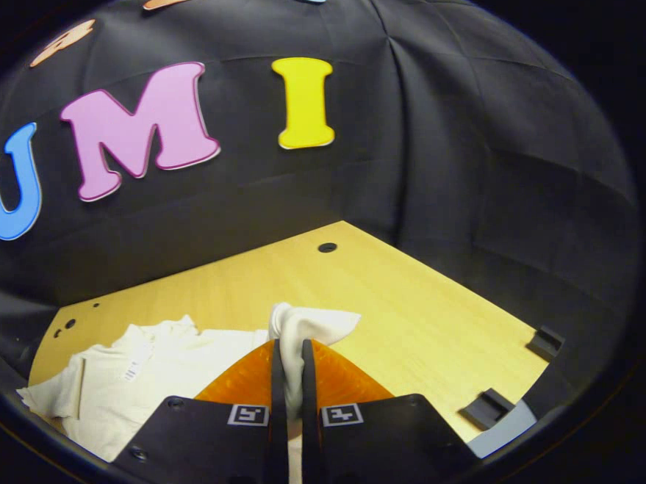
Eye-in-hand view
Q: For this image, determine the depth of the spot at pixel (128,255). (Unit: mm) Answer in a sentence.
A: The spot at pixel (128,255) is at a depth of 475 mm.
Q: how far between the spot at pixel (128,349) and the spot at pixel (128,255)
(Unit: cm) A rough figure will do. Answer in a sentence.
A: The real-world distance between the spot at pixel (128,349) and the spot at pixel (128,255) is approximately 31 cm.
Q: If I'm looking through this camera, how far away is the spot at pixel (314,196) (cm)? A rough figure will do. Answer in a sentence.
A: Relative to the camera, the spot at pixel (314,196) sits at a depth of 70 cm.
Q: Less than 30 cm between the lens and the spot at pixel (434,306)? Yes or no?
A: No
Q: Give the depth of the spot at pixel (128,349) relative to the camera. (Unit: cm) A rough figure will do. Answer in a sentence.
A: The spot at pixel (128,349) is at a depth of 30 cm.
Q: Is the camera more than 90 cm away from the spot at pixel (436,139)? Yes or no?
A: No
